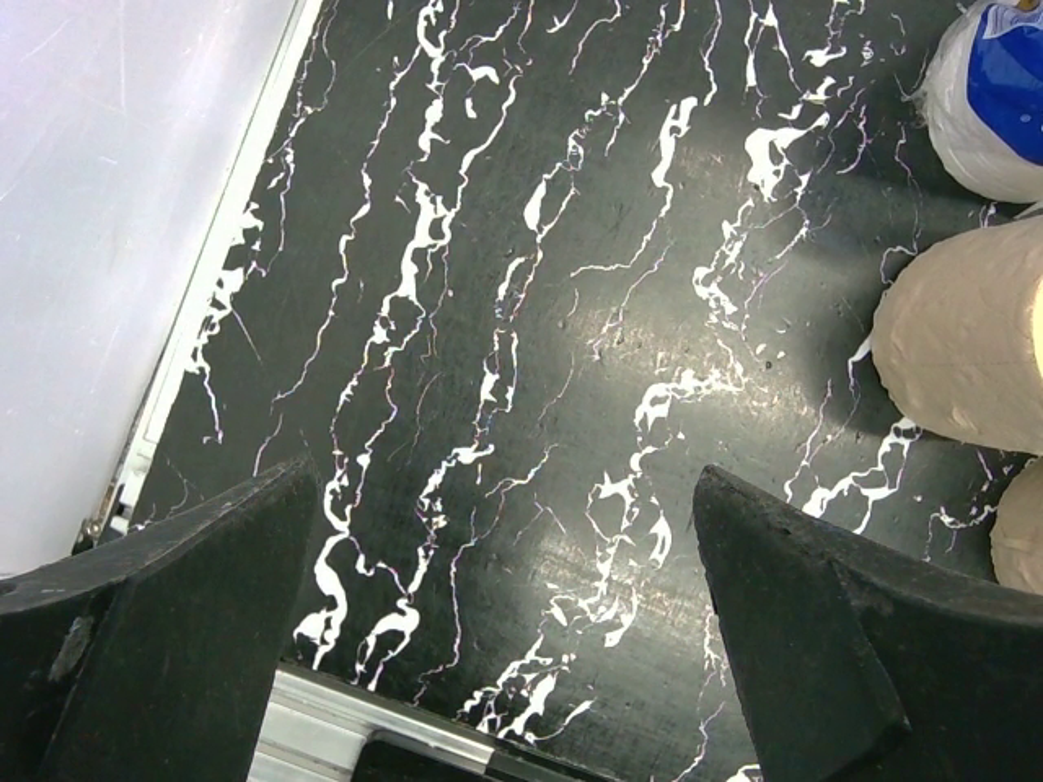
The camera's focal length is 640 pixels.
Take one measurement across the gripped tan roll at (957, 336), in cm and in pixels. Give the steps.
Real size ≈ 10.1 cm
Endpoints: (957, 237), (957, 439)
Size in pixels = 439 − 237 = 202 px
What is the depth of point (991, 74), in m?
0.281
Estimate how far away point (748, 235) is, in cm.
34.9
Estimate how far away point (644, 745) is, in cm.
35.4
